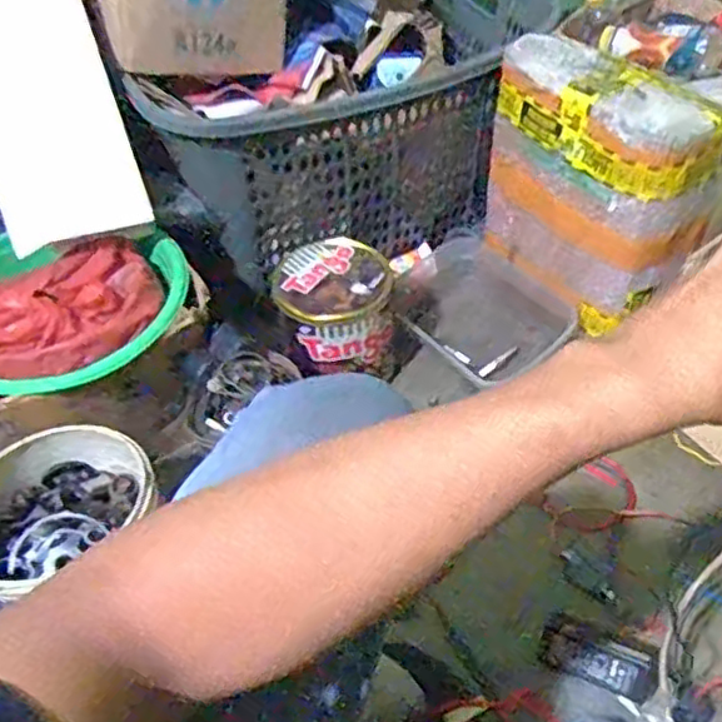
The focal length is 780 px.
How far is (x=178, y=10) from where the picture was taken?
2.920ft

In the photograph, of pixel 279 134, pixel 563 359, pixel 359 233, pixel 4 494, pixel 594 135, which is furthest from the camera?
pixel 359 233

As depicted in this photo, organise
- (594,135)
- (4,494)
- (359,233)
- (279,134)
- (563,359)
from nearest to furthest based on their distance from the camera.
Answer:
(563,359), (4,494), (594,135), (279,134), (359,233)

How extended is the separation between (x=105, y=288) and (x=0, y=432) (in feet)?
0.613

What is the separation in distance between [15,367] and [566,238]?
0.632 metres

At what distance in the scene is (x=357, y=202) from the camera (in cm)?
102.6

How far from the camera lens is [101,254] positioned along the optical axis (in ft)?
2.955

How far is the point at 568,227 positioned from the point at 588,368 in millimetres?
657

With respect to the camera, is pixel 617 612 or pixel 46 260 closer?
pixel 617 612

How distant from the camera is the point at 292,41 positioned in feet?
3.168

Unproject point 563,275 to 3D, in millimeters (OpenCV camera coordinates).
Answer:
(260, -107, 985)

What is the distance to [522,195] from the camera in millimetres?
995

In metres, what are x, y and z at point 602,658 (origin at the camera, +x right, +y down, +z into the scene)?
(0.234, 0.288, 0.708)

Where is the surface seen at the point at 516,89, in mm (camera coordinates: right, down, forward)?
(179, -304, 900)

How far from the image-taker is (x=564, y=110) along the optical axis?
85.7cm

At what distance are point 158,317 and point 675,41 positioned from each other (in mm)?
639

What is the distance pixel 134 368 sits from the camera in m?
0.831

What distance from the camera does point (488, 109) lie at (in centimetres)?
100.1

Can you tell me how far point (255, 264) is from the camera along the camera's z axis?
100.5 centimetres

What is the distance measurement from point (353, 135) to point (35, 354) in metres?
0.434

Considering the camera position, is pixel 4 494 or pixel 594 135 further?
pixel 594 135

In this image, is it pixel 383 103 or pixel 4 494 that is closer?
pixel 4 494

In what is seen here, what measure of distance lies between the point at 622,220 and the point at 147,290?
1.741 ft
